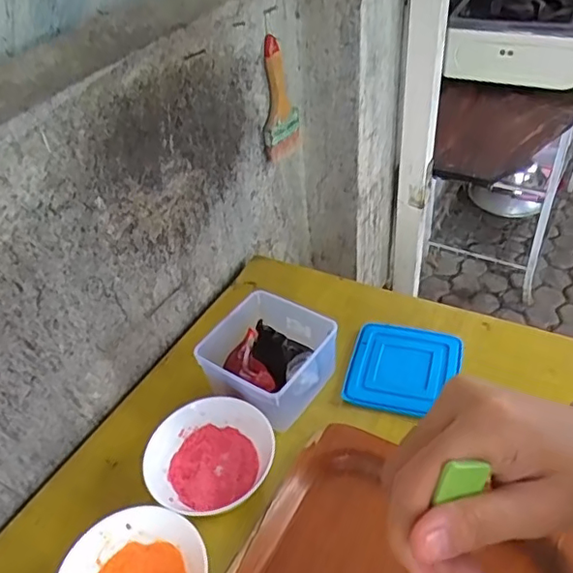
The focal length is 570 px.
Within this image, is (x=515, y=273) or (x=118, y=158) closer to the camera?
(x=118, y=158)

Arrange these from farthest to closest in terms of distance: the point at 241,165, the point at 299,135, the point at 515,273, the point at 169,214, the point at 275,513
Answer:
the point at 515,273 > the point at 299,135 > the point at 241,165 > the point at 169,214 > the point at 275,513

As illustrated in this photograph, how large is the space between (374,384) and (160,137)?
0.415 m

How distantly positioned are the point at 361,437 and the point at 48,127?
1.565 feet

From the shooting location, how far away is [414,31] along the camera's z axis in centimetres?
98.3

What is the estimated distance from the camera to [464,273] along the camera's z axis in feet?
6.725

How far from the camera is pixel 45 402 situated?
2.187ft

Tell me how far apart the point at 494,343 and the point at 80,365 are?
54.3 centimetres

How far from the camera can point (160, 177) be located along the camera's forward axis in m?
0.736

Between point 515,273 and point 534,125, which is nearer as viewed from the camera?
point 534,125

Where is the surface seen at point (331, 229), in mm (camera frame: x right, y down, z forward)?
(93, -117, 1171)

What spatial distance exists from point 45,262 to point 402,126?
2.604 feet

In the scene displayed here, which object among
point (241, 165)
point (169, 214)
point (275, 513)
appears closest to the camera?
point (275, 513)

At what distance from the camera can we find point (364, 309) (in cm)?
86.8

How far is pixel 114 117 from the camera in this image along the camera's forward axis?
64.0 centimetres

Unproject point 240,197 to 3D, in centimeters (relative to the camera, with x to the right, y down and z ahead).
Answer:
(-7.5, -14.4, 92.3)

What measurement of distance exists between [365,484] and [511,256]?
5.330 ft

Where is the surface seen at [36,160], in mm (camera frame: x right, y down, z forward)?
(-251, -127, 568)

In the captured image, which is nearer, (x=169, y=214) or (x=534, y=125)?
(x=169, y=214)

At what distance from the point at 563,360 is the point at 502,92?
0.911m

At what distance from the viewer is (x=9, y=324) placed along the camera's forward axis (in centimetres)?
59.2

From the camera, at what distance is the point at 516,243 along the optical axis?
6.897 ft

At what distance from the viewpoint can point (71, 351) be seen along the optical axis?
2.223 feet
